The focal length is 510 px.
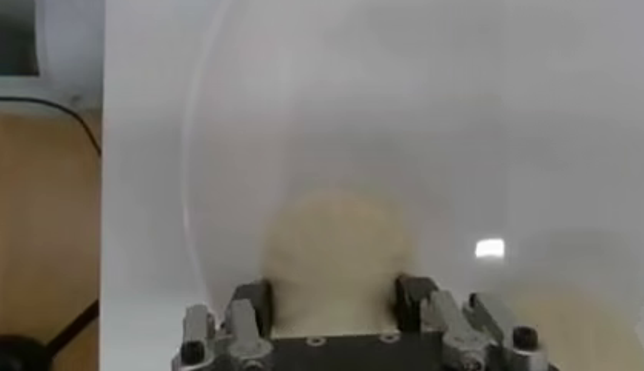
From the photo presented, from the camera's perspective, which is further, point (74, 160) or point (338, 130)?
point (74, 160)

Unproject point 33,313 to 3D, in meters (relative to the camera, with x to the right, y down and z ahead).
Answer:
(-0.599, 0.264, 1.030)

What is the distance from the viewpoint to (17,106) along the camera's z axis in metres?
0.795

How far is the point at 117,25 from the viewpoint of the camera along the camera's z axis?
0.239 meters

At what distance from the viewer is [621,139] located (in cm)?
23.6

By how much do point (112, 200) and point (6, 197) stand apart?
0.953m

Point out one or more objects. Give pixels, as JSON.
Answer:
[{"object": "bun", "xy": [332, 251]}]

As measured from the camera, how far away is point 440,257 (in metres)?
0.241

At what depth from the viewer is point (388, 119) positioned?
9.34 inches

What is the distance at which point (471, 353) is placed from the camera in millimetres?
147

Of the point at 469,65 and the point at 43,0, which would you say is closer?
the point at 469,65

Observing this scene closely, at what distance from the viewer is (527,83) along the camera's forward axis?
235 mm

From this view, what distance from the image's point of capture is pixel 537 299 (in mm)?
237

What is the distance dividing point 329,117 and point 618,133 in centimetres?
13.4

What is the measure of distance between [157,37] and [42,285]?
0.972 metres

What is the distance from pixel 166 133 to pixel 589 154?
199 mm

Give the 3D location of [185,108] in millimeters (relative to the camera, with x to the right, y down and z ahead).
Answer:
(-66, -37, 241)

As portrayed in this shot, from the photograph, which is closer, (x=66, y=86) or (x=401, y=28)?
(x=401, y=28)
